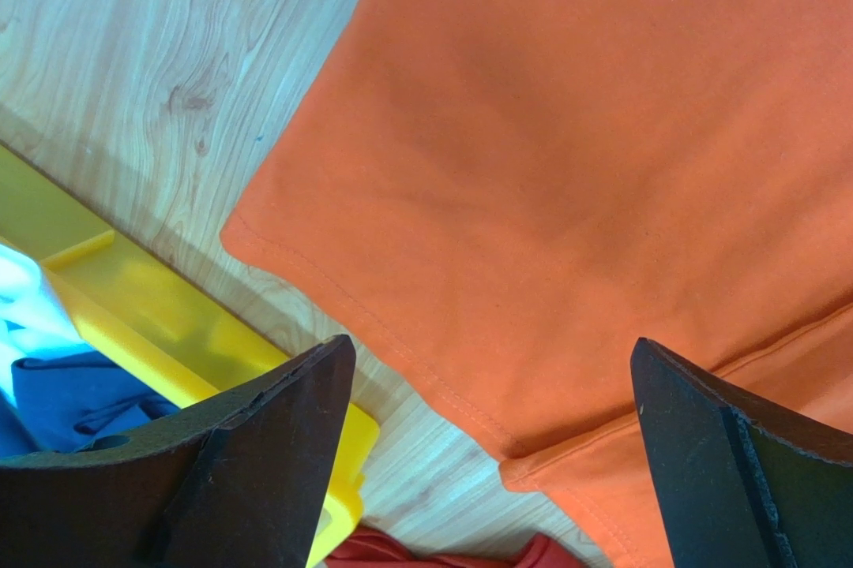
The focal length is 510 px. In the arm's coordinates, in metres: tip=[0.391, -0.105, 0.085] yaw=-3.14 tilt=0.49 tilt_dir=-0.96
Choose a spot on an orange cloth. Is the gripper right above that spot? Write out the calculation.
Orange cloth: pixel (567, 178)
Spot straight below the gripper: (547, 255)
Error right in the image: about 0.006 m
Error up in the image: about 0.033 m
Image right, in the arm's axes = (cos(yaw), sin(yaw)) = (cos(-3.14), sin(-3.14)) = (-1.000, -0.002)
Image up, in the arm's axes = (-sin(yaw), cos(yaw)) = (0.002, -1.000)
Move = error right * image right + error up * image up = 0.006 * (-1.000, -0.002) + 0.033 * (0.002, -1.000) = (-0.006, -0.033) m
Goal = tip + move = (0.391, -0.105) + (-0.006, -0.033) = (0.385, -0.138) m
Length of the move = sqrt((-0.006)^2 + (-0.033)^2) = 0.034 m
Lined up (within 0.02 m)? 0.034 >= 0.02, so no
